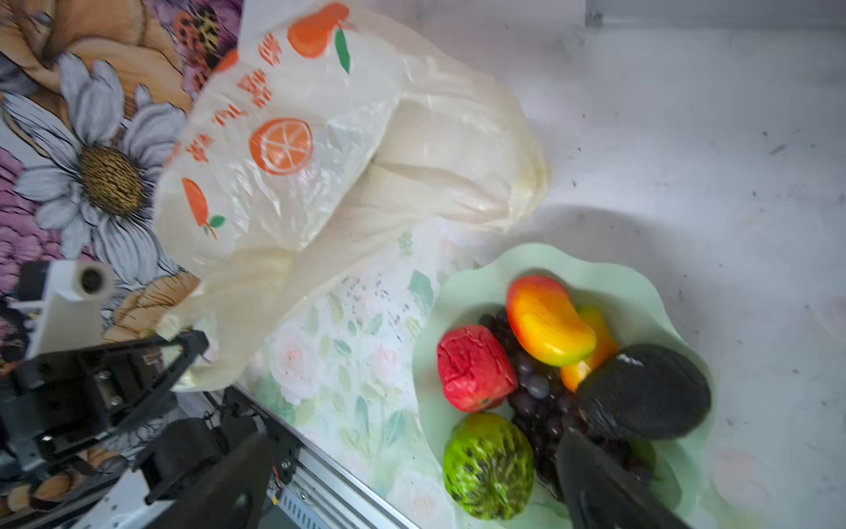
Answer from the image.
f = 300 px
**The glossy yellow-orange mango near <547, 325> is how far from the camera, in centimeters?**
22.2 centimeters

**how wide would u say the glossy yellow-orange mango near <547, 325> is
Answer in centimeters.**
4.8 centimeters

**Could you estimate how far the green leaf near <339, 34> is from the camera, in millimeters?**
227 millimeters

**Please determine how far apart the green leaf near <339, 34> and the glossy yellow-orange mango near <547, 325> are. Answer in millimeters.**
262 millimeters

